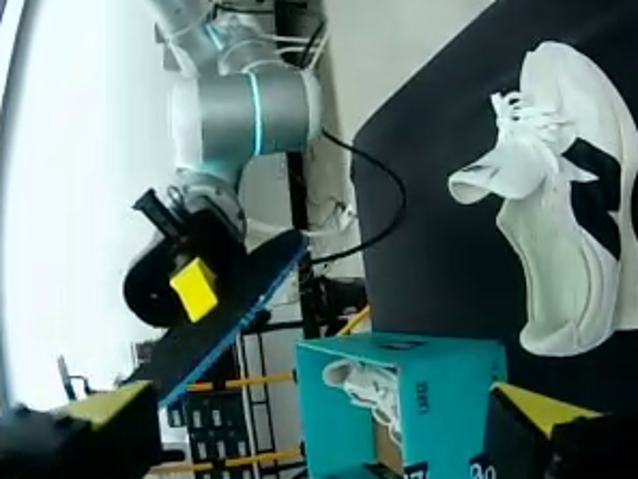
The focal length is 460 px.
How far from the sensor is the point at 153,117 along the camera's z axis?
10.673 feet

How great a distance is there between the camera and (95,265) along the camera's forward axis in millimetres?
2961

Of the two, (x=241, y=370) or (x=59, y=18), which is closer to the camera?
(x=241, y=370)

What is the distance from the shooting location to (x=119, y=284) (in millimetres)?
2999

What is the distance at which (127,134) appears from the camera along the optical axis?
3.170 metres

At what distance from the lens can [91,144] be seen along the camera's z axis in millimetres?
3063

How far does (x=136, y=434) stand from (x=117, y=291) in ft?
10.581

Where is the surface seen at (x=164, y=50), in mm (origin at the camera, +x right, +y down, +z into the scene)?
(-1275, -1555, 3350)

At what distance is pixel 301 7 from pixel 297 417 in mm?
3231

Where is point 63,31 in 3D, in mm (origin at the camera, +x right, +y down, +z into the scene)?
(-2162, -1753, 3088)

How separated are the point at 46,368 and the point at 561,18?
3.412m

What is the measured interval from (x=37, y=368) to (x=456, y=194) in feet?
10.858

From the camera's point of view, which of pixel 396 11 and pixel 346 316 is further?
pixel 346 316

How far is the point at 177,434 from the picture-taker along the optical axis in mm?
2689

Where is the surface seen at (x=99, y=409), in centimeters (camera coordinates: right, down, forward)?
(-4.7, 3.6, 8.4)

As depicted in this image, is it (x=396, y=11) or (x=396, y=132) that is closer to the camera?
(x=396, y=132)

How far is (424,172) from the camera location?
2.217ft

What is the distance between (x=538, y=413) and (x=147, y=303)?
34.2 cm

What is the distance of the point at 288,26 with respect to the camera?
3.658 meters

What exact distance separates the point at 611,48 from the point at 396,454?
74.2 centimetres

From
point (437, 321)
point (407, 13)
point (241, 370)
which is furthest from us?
point (241, 370)

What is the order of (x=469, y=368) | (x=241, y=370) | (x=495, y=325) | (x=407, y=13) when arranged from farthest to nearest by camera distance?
(x=241, y=370)
(x=407, y=13)
(x=495, y=325)
(x=469, y=368)

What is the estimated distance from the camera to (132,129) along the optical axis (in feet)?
10.440
